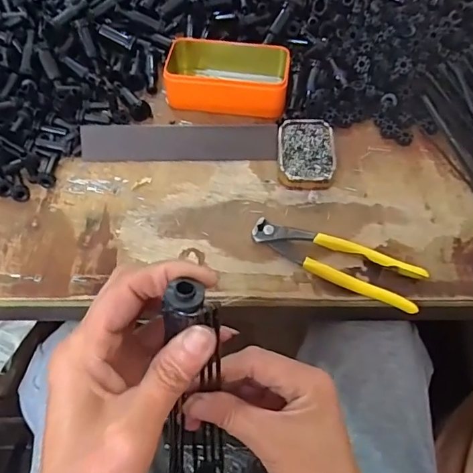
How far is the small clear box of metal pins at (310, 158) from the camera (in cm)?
51.2
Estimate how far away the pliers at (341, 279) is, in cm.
44.7
